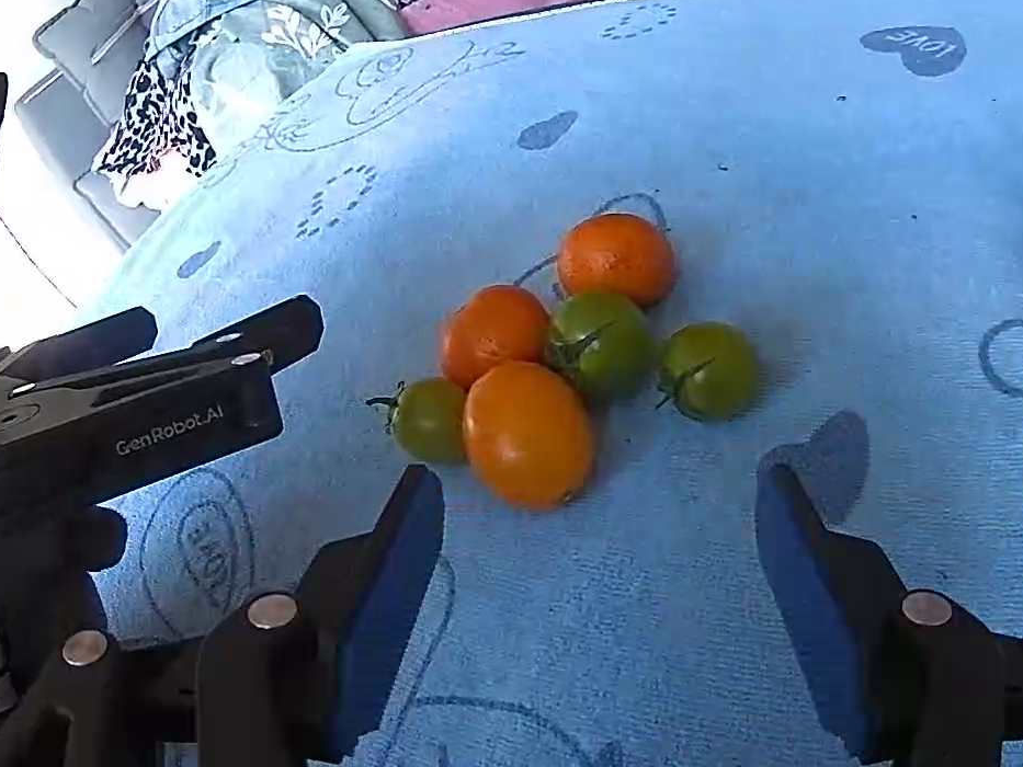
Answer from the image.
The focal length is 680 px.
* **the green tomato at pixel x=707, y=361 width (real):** 2.9cm
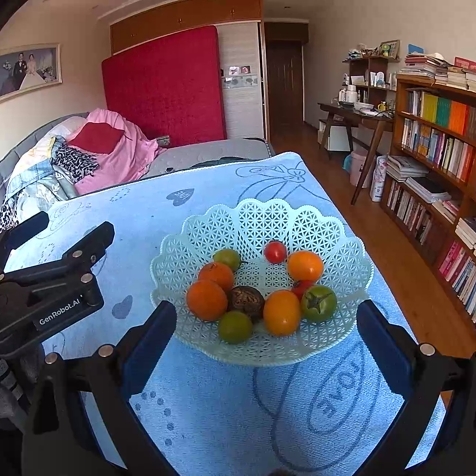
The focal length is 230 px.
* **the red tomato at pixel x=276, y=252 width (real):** 2.8cm
